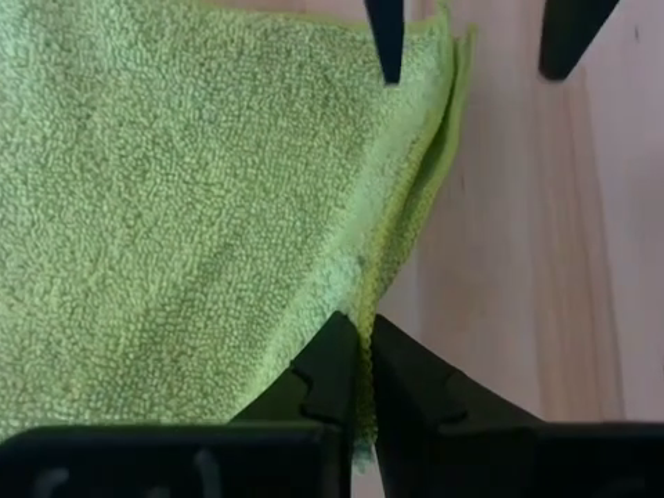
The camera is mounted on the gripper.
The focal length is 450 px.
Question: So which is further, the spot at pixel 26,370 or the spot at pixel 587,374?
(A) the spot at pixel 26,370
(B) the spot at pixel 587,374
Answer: (B)

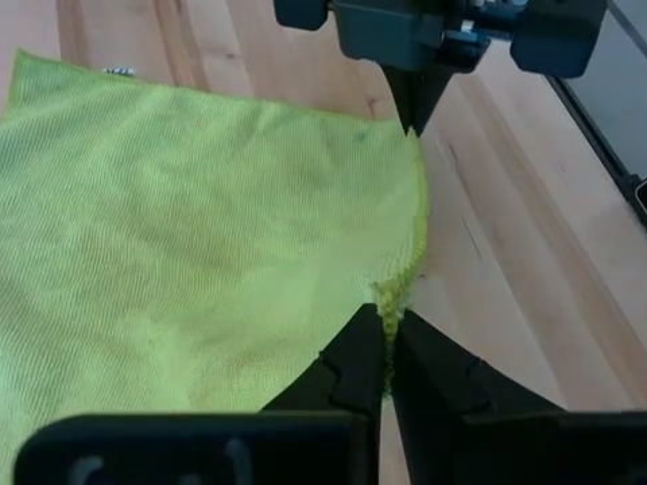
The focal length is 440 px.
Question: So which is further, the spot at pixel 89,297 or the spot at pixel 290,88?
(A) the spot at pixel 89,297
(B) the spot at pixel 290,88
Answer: (B)

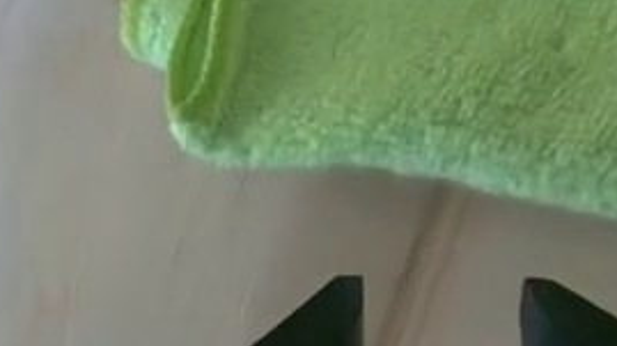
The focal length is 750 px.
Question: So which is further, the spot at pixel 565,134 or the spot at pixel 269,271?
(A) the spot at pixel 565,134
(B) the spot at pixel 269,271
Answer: (B)

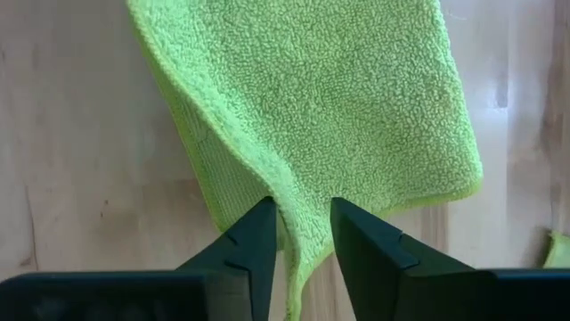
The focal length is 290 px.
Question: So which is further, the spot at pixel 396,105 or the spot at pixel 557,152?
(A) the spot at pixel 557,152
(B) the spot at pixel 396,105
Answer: (A)

